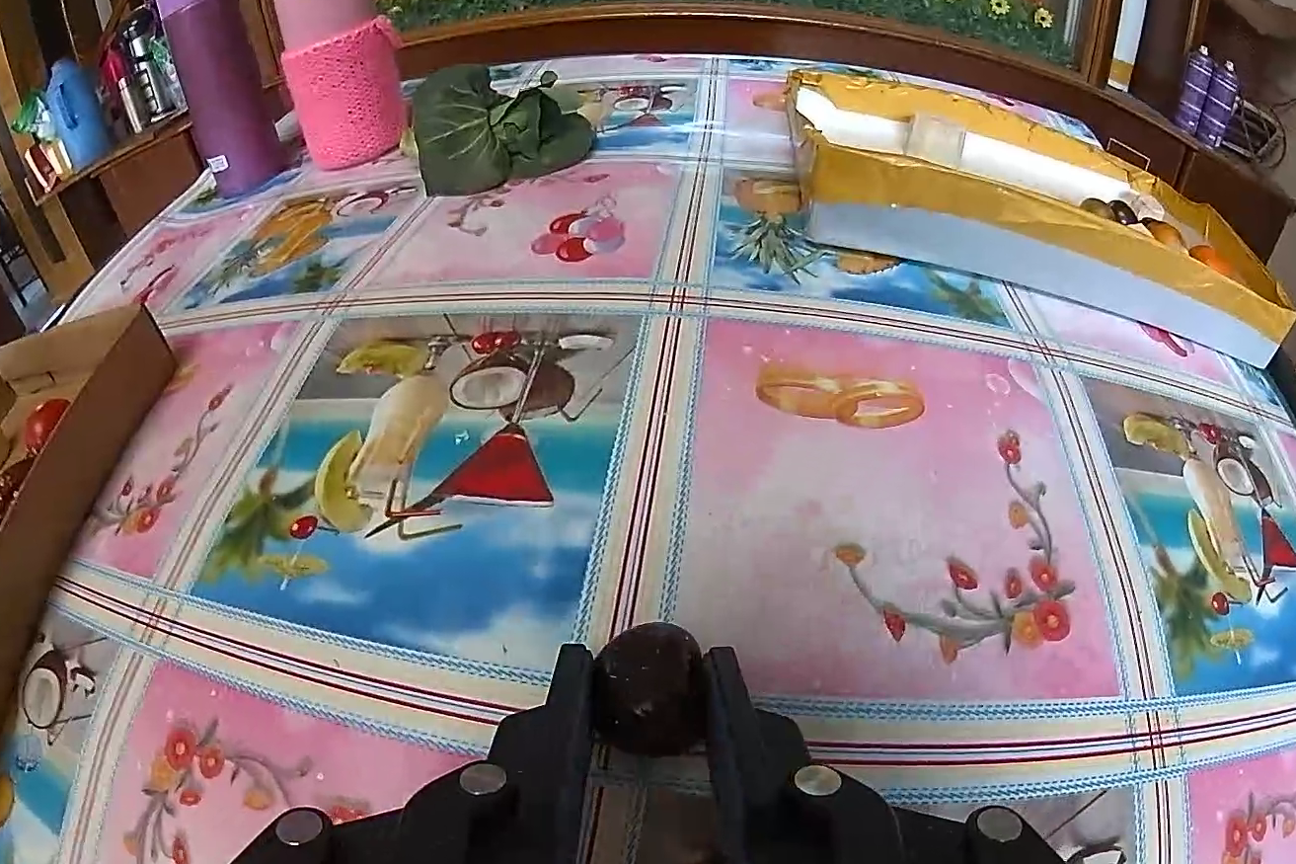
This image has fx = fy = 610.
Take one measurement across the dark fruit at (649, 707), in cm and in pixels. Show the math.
Actual size ≈ 2.7 cm
Edge pixels: (649, 623), (649, 754)
Size in the image = 754 - 623 = 131 px
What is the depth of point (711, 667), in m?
0.12
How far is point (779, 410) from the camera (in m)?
0.18
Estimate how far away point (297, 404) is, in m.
0.19
